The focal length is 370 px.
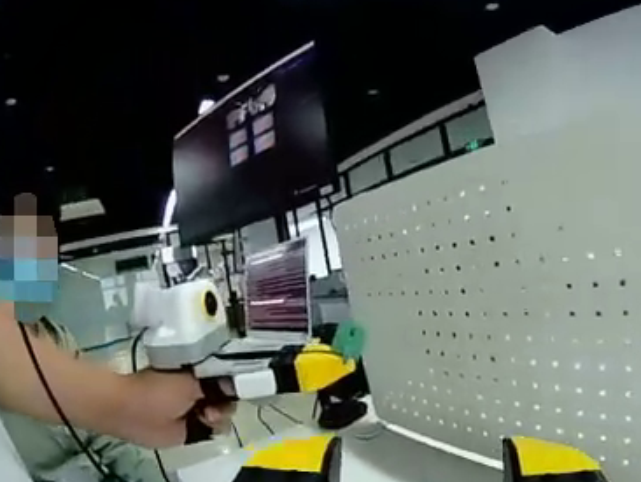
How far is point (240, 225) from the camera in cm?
91.0

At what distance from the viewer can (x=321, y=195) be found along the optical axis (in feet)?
2.420

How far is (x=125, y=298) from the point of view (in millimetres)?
5381

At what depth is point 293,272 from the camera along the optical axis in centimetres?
90.0

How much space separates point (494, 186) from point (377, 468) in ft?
1.295

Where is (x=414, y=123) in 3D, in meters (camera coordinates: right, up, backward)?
(1.076, 1.433, -4.225)

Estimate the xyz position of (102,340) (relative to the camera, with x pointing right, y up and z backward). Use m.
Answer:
(-3.601, -1.455, -5.052)

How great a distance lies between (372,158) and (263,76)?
419.5 cm

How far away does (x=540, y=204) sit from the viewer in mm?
282

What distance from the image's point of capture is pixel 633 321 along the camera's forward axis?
0.212 metres

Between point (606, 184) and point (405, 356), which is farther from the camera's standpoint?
point (405, 356)

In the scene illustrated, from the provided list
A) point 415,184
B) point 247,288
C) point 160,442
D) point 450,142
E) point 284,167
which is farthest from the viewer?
point 450,142

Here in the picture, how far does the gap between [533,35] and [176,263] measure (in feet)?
18.604

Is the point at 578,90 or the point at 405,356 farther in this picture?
the point at 578,90

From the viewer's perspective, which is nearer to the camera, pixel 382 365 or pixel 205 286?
pixel 205 286

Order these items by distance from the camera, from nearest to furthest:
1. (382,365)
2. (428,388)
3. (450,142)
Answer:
(428,388) → (382,365) → (450,142)

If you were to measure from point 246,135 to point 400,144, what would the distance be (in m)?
3.964

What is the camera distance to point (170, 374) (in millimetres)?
283

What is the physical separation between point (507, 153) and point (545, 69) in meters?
2.814

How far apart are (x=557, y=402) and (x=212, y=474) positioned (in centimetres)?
52.0

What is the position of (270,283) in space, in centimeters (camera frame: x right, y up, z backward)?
(-13.5, -10.9, -98.4)

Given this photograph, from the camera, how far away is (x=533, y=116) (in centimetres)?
244.5

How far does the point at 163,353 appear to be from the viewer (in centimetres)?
28.0
